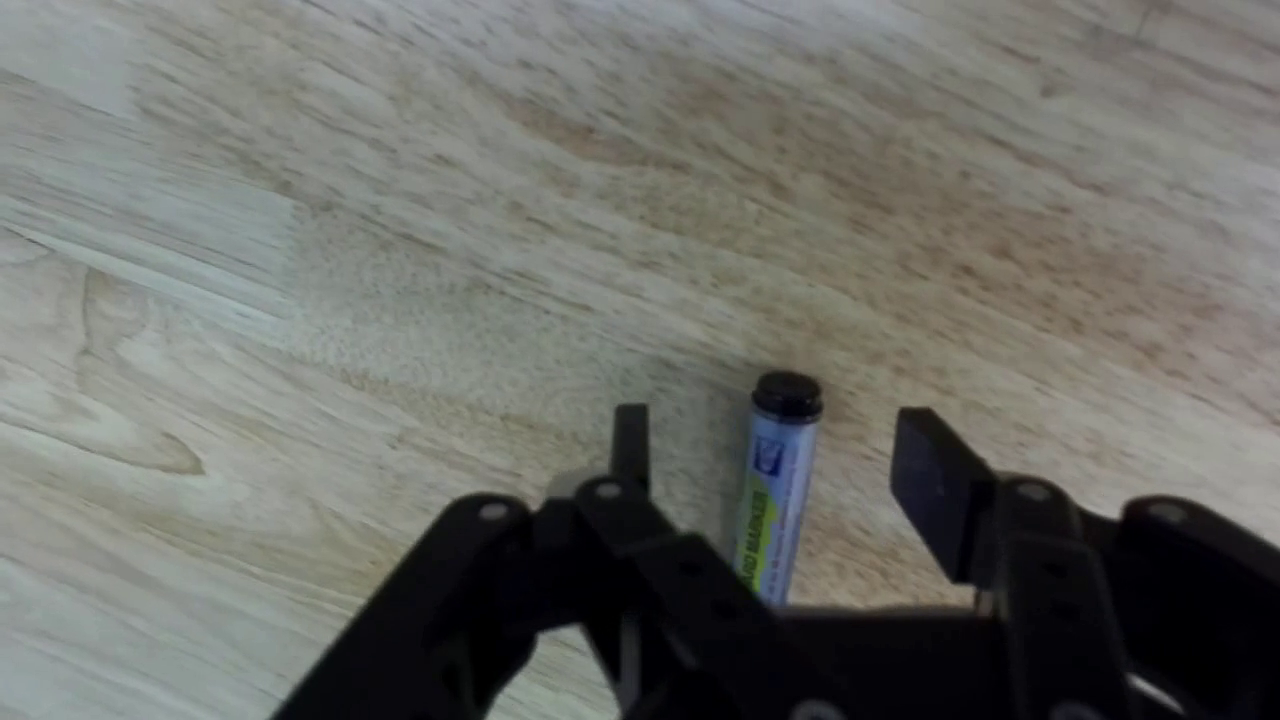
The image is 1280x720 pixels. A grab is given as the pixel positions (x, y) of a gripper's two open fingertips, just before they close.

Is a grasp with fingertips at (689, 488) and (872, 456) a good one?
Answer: Yes

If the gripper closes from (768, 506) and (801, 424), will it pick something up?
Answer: No

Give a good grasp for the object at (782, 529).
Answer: [[706, 454], [851, 475]]

